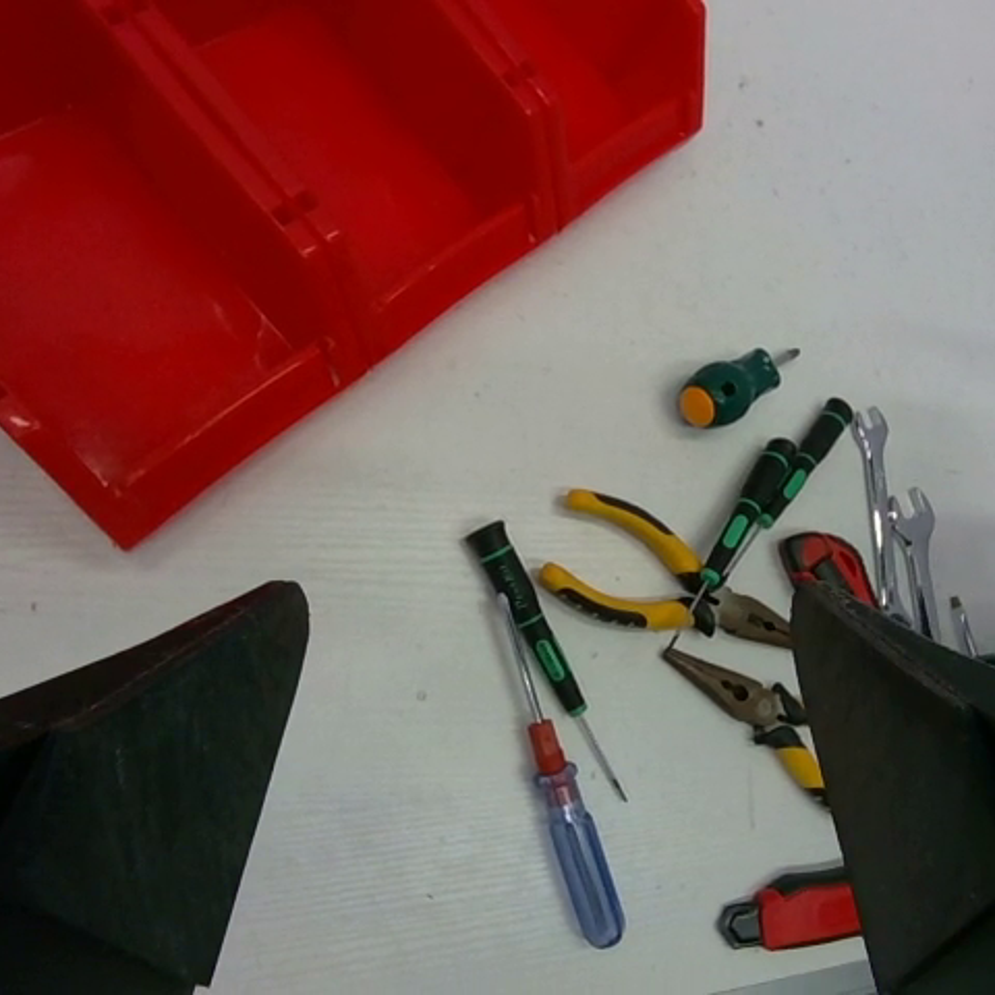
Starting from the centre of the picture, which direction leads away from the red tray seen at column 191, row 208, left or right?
right

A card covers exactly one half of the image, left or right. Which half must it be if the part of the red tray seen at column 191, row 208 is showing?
right

